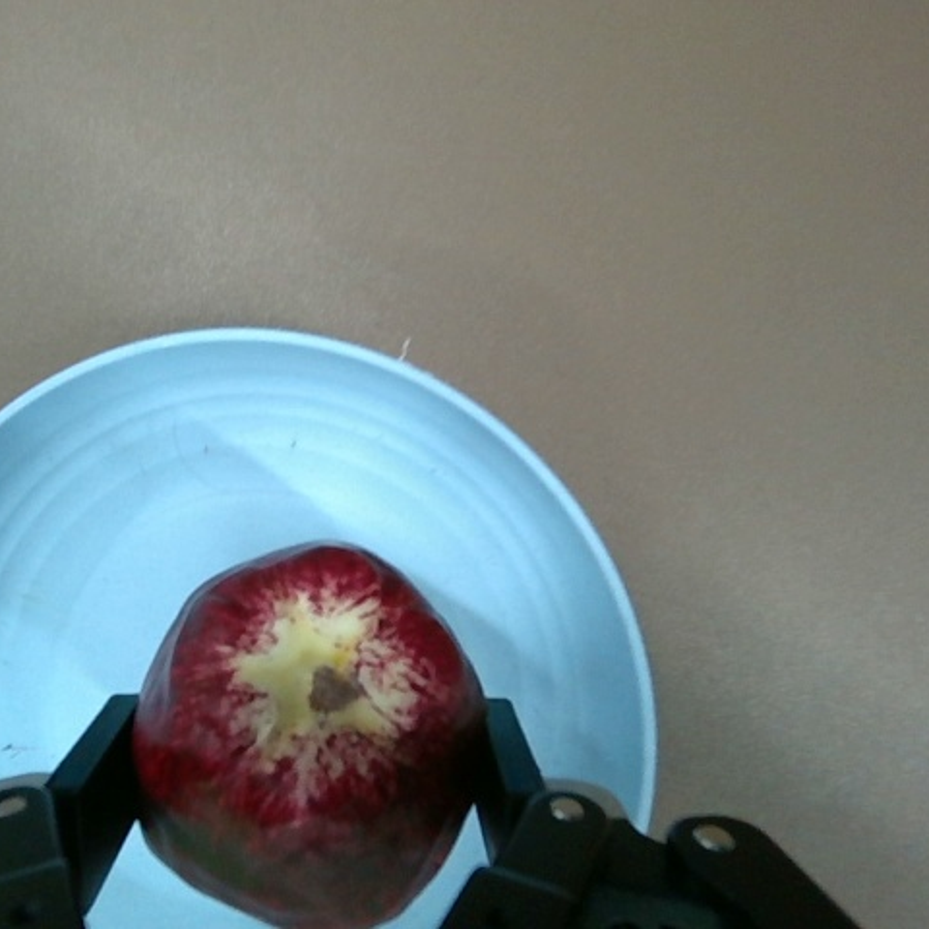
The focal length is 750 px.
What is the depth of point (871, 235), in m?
0.195
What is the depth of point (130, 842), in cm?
20.7
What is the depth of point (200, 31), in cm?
20.4
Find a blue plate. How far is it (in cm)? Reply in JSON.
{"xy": [177, 455], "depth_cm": 19.9}
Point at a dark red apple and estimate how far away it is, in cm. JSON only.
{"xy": [308, 717], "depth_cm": 11.4}
